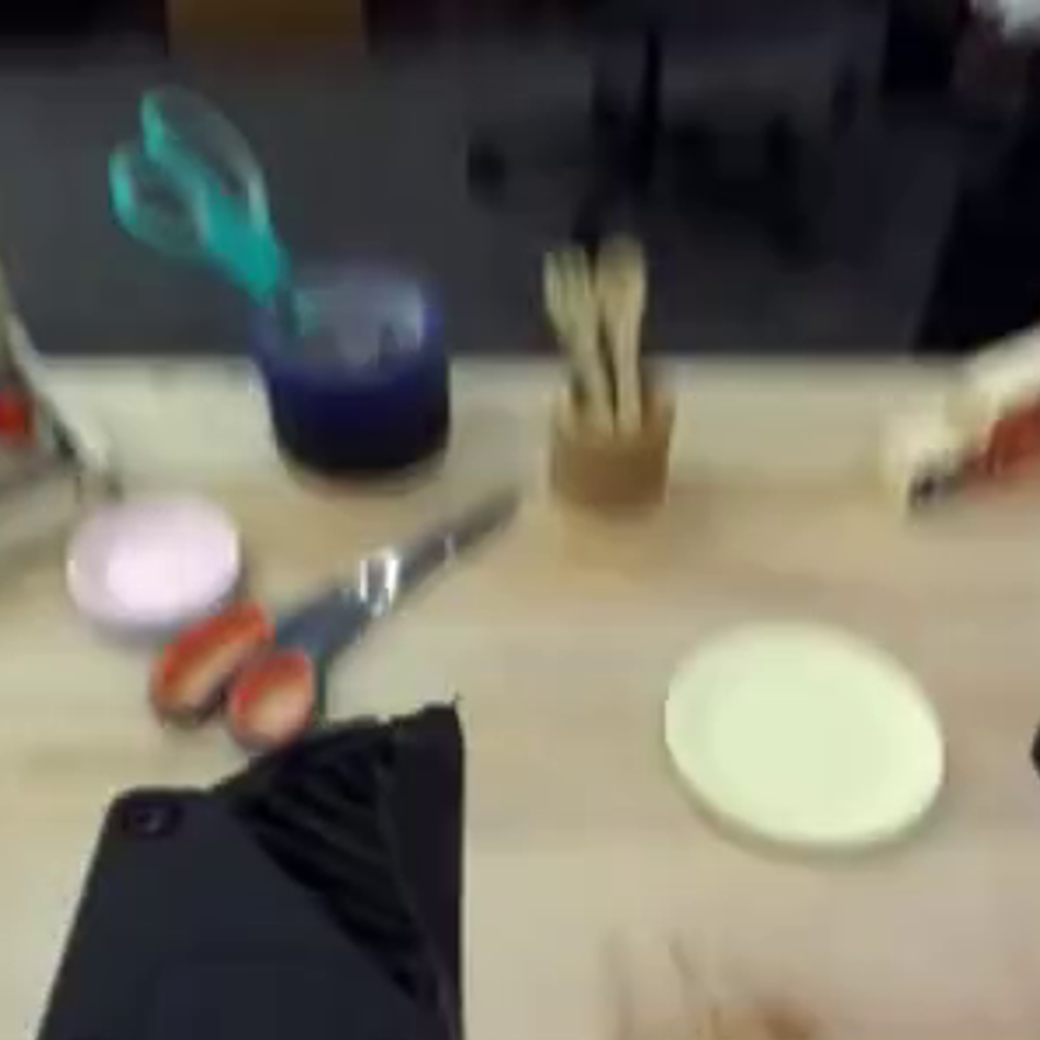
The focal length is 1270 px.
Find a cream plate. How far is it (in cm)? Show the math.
Position in the image: (807, 740)
Opposite edges: (663, 737), (943, 737)
Apparent span = 943 - 663 = 280 px
Actual span ≈ 11.9 cm
Distance = focal length × actual span / apparent span = 1270 × 11.9 / 280 = 54.0 cm
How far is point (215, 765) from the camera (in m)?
0.535
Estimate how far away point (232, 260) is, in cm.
62.6
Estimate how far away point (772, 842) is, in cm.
50.7
